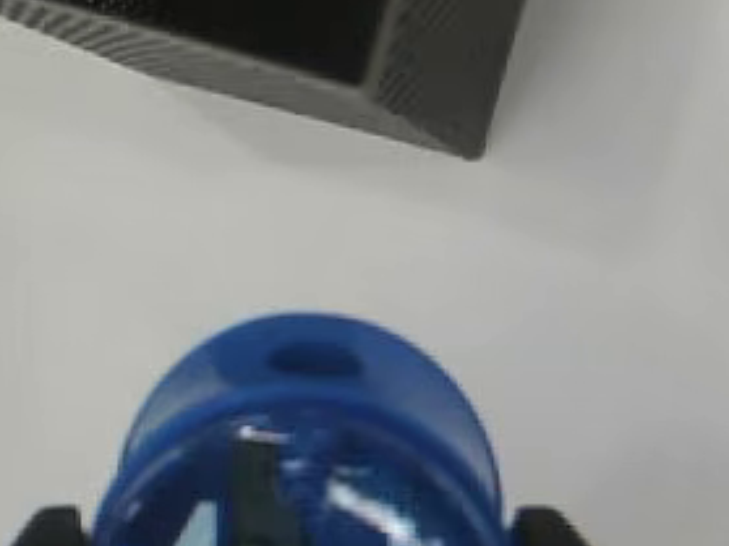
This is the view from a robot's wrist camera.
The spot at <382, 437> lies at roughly 10.1 cm from the camera.
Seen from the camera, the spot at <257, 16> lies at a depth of 25.0 cm.
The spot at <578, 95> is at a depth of 23.9 cm.
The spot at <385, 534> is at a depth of 10.1 cm.
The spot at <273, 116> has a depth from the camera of 25.2 cm.
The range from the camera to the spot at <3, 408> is 26.6 cm.
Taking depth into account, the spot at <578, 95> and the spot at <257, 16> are 6.4 cm apart.
